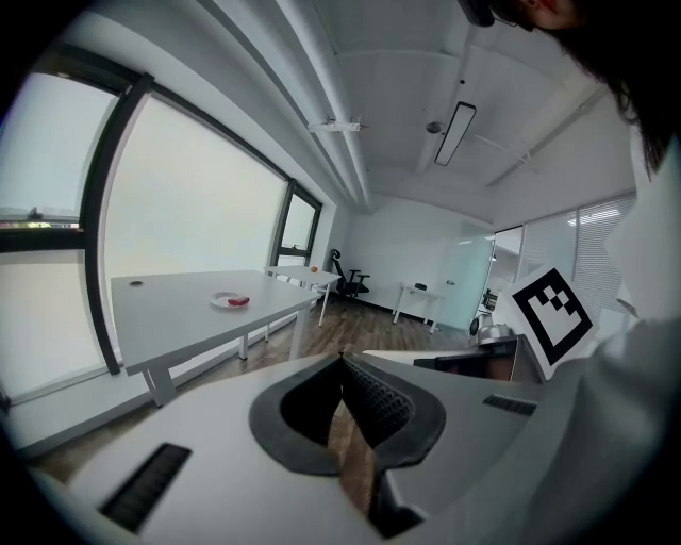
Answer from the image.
(1) How far away does the point at (399, 225) sit from the point where this was shot? Roughly is fine.
Solution: About 2.8 meters
(2) How distant is the point at (229, 367) from the point at (435, 271)? Roughly is fine.
Solution: About 3.2 meters
(3) What's the length of the vector from the point at (249, 327) to the point at (348, 288)? Roughly is fine.
Solution: About 2.3 meters
